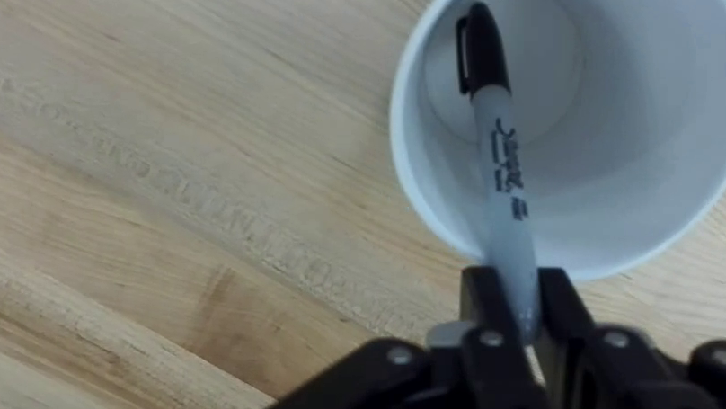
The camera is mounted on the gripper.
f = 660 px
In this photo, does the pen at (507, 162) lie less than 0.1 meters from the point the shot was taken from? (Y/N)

N

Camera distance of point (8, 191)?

about 0.272 meters

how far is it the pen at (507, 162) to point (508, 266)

about 0.031 meters

